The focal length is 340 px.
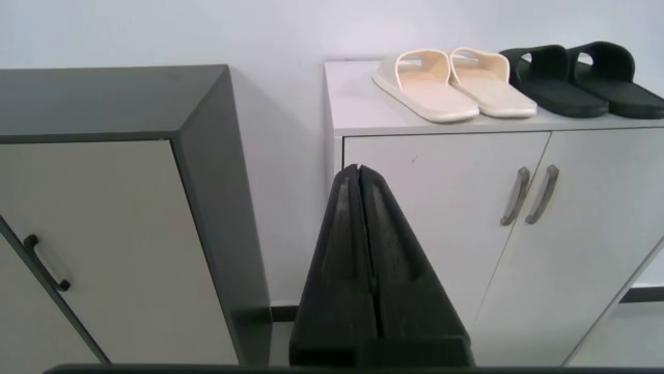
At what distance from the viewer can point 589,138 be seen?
1.470 feet

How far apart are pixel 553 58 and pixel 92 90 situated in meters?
0.74

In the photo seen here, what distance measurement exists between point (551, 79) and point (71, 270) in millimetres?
835

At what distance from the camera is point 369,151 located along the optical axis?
1.420ft

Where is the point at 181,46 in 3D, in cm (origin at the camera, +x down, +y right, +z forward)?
(-28.3, -28.2, 64.2)

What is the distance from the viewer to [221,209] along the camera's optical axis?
58.6cm

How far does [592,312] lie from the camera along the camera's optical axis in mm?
706

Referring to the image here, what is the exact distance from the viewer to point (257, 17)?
622 millimetres

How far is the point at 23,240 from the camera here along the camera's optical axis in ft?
1.65

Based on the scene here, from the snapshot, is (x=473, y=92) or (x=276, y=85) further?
(x=276, y=85)

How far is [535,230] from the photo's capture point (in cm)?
54.4

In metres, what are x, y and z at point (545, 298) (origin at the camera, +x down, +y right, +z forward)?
(0.213, 0.441, 0.666)

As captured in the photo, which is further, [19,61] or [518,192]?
[19,61]

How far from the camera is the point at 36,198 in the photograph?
1.510 feet

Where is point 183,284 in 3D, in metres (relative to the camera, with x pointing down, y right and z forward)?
(0.157, -0.248, 0.576)

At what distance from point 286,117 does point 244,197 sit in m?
0.20

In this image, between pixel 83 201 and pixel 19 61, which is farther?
pixel 19 61

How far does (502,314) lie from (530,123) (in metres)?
0.45

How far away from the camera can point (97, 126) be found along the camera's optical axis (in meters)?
0.42

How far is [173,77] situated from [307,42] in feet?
0.85

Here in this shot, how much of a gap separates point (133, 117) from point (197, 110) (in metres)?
0.08
